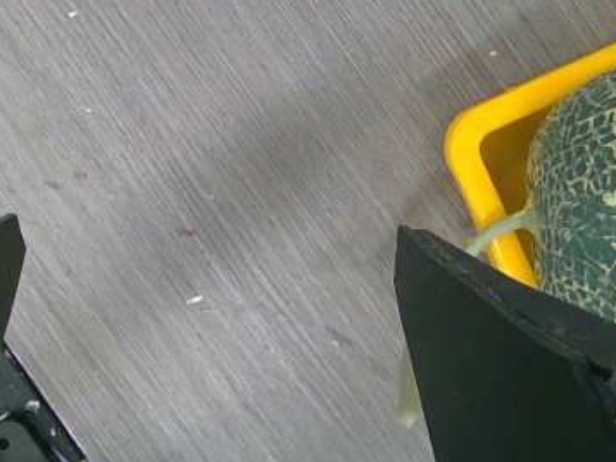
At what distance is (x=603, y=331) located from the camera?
95mm

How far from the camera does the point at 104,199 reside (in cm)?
33.7

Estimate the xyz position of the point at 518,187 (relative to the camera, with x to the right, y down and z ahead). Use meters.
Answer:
(0.101, -0.022, 0.343)

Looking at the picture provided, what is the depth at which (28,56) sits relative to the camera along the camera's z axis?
0.322 meters

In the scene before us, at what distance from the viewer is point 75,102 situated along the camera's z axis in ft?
1.075

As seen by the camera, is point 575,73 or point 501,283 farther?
point 575,73

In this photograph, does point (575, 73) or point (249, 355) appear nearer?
point (575, 73)

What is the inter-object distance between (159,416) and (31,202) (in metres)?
0.130

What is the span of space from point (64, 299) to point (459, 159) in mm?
207

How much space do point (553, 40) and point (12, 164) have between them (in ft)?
0.916

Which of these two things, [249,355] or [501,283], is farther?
[249,355]

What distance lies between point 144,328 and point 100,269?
3.8 cm

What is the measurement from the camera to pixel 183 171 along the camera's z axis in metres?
0.338

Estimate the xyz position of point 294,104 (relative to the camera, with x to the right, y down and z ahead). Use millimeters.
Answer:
(-7, -64, 337)

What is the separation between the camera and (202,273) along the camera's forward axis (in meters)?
0.347

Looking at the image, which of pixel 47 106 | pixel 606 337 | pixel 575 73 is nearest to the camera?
pixel 606 337

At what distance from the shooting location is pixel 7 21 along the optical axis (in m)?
0.318

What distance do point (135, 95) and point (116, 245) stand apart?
3.06 inches

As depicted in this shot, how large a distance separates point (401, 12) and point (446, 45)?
1.09 inches

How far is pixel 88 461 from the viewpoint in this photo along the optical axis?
14.10 inches

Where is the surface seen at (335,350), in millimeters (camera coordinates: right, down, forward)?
(13, 61, 359)

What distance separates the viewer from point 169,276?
1.135 feet

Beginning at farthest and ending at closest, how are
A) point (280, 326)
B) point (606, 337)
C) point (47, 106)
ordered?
point (280, 326) → point (47, 106) → point (606, 337)
